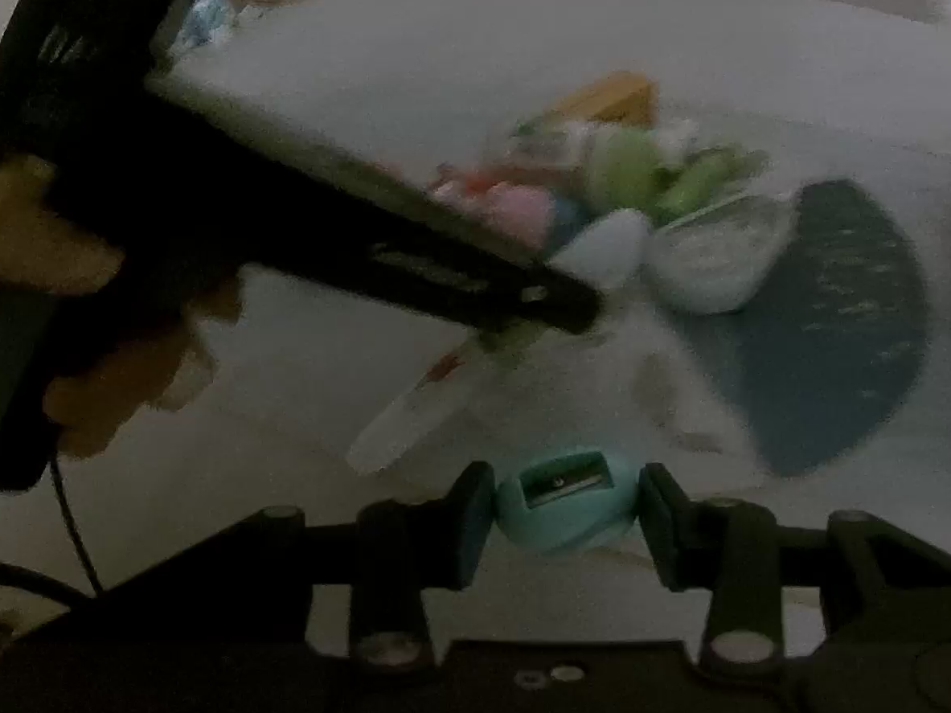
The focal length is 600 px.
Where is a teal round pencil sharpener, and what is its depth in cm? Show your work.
Pixel: (570, 500)
Endpoints: (496, 518), (637, 485)
Size in the image = √((637 − 496)² + (518 − 485)²) = 145 px
Real size ≈ 3.0 cm
Depth = focal length × real size / size in the image = 600 × 3.0 / 145 = 12.4 cm
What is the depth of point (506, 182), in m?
0.28
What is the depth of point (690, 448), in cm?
20.6
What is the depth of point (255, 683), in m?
0.05
